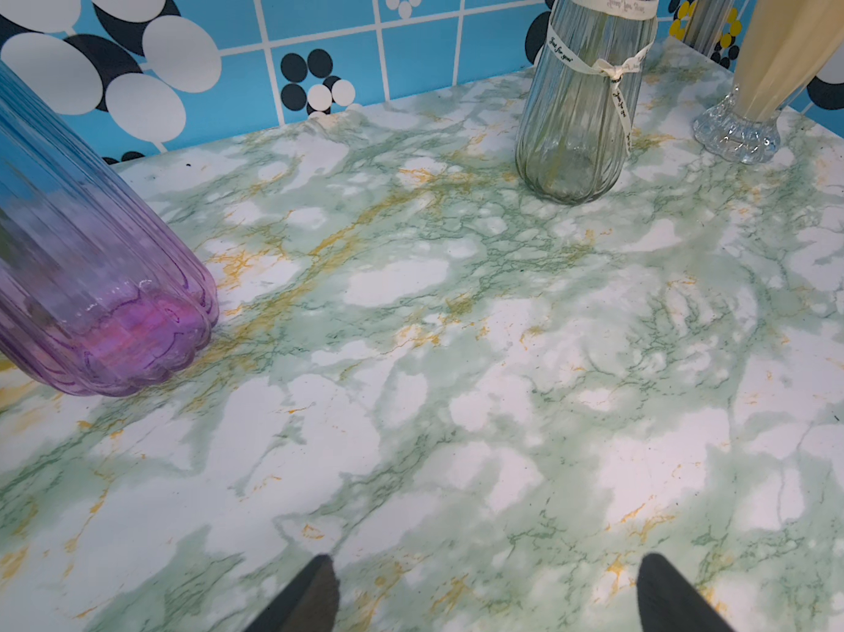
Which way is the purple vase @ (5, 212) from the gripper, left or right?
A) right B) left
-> B)
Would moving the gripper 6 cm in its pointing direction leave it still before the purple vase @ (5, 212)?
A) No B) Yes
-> B)
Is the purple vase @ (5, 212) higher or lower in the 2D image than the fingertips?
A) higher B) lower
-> A)
